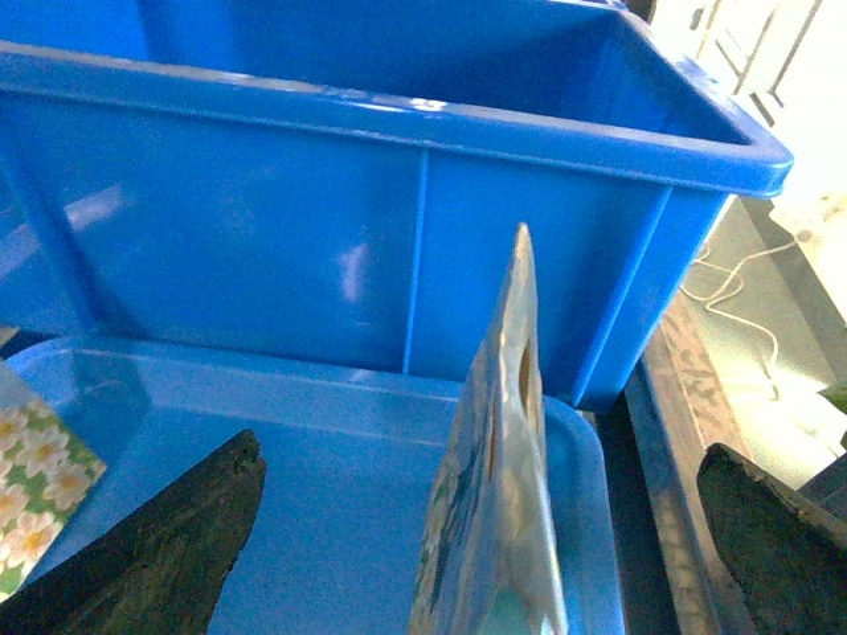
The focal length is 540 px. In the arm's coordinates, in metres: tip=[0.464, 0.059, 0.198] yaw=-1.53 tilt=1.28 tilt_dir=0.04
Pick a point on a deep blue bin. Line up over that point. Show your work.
Deep blue bin: pixel (396, 200)
Where the gripper would land: below the picture
Error right in the picture ≈ -0.028 m
Error up in the picture ≈ 0.140 m
Picture right, in the arm's axes = (cos(yaw), sin(yaw)) = (cos(-1.53), sin(-1.53)) = (0.041, -0.999)
Picture up, in the arm's axes = (-sin(yaw), cos(yaw)) = (0.999, 0.041)
Move = error right × picture right + error up × picture up = -0.028 × (0.041, -0.999) + 0.140 × (0.999, 0.041) = (0.139, 0.034) m
New position = tip + move = (0.464, 0.059) + (0.139, 0.034) = (0.603, 0.093) m
Length of the move = √(0.139² + 0.034²) = 0.143 m
Lined up before the move (within 0.02 m)? 0.143 ≥ 0.02, so no
